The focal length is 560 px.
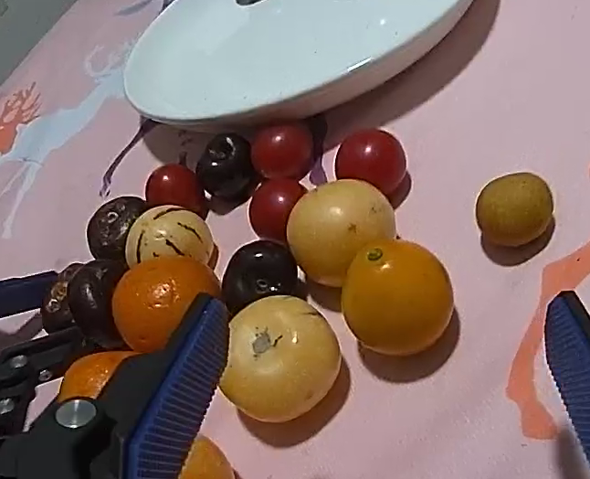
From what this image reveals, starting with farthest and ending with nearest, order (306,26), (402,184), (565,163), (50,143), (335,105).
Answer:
(50,143)
(306,26)
(335,105)
(402,184)
(565,163)

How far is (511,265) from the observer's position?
19.1cm

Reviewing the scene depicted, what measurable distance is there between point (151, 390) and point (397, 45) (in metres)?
0.206

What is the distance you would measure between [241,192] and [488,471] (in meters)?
0.183

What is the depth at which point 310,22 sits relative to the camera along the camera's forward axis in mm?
361

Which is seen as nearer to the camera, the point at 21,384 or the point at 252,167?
the point at 21,384

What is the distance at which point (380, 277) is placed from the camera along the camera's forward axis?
0.173 m

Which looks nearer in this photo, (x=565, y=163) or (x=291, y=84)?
(x=565, y=163)

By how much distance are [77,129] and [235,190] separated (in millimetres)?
216

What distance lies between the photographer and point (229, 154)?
0.896 ft

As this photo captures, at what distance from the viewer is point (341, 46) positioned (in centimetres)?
32.3

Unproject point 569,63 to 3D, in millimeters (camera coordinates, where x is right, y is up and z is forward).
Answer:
(133, 84, 241)

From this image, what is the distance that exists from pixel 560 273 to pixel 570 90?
0.103 meters

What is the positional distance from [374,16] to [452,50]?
68 millimetres

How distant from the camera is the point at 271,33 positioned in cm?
37.5

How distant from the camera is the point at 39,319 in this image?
0.959 ft

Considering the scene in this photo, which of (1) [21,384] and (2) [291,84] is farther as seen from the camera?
(2) [291,84]

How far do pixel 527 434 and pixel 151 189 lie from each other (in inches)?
8.14

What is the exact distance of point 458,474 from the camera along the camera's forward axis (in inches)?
6.06

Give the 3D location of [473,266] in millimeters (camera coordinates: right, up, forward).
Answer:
(65, -11, 199)

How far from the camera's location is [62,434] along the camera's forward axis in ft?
0.252

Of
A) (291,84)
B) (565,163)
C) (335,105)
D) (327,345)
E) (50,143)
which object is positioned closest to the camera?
(327,345)

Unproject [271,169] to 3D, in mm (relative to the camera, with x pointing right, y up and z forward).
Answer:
(-11, 33, 267)
